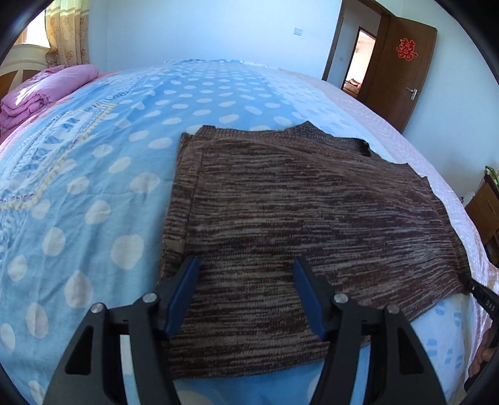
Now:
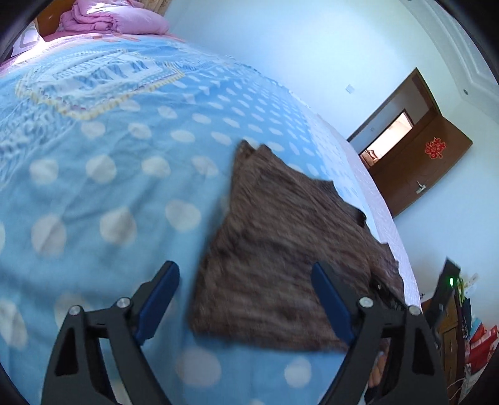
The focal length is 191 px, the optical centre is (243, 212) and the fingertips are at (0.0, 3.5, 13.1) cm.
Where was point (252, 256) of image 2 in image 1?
[207, 269]
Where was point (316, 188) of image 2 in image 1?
[288, 137]
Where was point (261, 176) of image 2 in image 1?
[205, 155]
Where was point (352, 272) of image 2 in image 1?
[372, 222]
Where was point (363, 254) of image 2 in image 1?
[383, 185]
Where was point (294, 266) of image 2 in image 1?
[275, 256]
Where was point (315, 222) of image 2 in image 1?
[295, 174]
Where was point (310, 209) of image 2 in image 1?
[282, 162]
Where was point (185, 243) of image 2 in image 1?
[134, 282]
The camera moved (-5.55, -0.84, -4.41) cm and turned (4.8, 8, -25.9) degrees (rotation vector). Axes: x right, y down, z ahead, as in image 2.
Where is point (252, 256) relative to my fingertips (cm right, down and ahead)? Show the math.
Match in image 1: (207, 269)
Lens distortion: small
Without the rotation = (207, 269) rotated by (-4.8, -8, 25.9) degrees = (151, 260)
Disparity in x = 151 − 252 = -101 px
Pixels from centre = 151 − 243 = -92 px
Depth = (focal length × move right − pixels from centre × move ahead) / disparity = (191 × (-5.55) − (-92) × (-4.41)) / (-101) = (-1060.05 − 405.72) / (-101) = -1465.77 / (-101) = 14.5 cm
Right of the camera = (x − centre x) × depth / focal length = (252 − 243) × 14.5 / 191 = 0.7 cm
Down from the camera = (y − centre y) × depth / focal length = (256 − 212) × 14.5 / 191 = 3.3 cm
Offset = (right, down, depth) − fingertips = (0.7, 3.3, 14.5) − (0.0, 3.5, 13.1) = (0.7, -0.2, 1.4) cm
Would closing now pinch that exact spot? maybe
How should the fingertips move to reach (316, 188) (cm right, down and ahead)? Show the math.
Match in image 1: (288, 137)
Lens distortion: small
Without the rotation = (288, 137) rotated by (-4.8, -8, 25.9) degrees = (284, 176)
Disparity in x = 284 − 316 = -32 px
Pixels from centre = 284 − 243 = 41 px
Depth = (focal length × move right − pixels from centre × move ahead) / disparity = (191 × (-5.55) − 41 × (-4.41)) / (-32) = (-1060.05 − (-180.81)) / (-32) = -879.24 / (-32) = 27.5 cm
Right of the camera ≈ 11.1 cm
Down from the camera ≈ -3.7 cm
Offset = (right, down, depth) − fingertips = (11.1, -3.7, 27.5) − (0.0, 3.5, 13.1) = (11.1, -7.2, 14.4) cm
Would closing now pinch that exact spot? no
